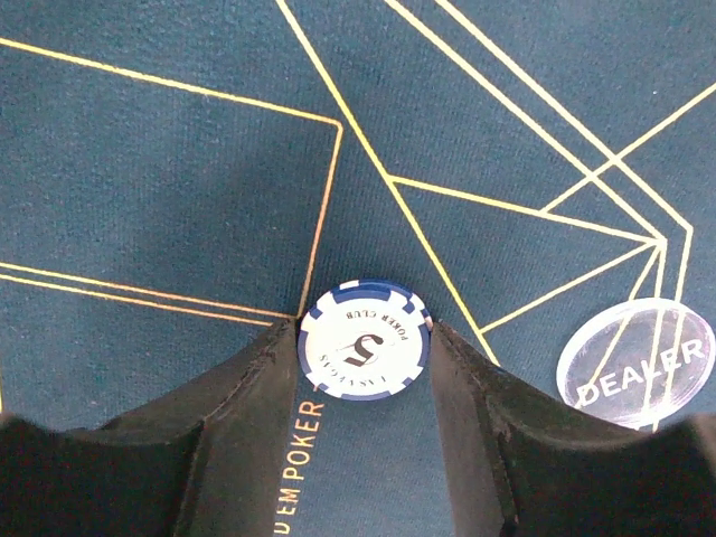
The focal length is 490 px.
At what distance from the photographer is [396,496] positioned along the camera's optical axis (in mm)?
183

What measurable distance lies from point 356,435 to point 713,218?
0.131m

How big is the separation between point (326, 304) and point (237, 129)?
2.07 inches

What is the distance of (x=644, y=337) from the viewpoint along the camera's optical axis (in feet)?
0.493

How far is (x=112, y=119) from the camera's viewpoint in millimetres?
120

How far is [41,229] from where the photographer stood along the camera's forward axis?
0.132 meters

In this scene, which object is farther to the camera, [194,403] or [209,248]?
[209,248]

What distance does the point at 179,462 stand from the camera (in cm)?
6.4

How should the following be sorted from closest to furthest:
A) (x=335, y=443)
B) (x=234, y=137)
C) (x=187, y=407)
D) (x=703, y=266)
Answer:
(x=187, y=407)
(x=234, y=137)
(x=703, y=266)
(x=335, y=443)

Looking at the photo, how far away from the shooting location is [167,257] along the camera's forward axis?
0.137 meters

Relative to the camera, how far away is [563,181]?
0.429ft

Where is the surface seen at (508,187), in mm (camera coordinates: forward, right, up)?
(131, 41, 22)

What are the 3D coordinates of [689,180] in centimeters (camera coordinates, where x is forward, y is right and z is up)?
(13.1, 9.2, 2.4)

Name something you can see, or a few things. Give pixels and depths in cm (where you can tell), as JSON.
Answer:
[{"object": "clear DEALER button", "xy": [637, 360]}, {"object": "dark teal poker mat", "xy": [150, 168], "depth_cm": 12.6}]

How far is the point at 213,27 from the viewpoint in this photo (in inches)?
4.41

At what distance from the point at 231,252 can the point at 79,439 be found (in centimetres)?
9.7

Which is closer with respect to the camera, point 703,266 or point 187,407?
point 187,407
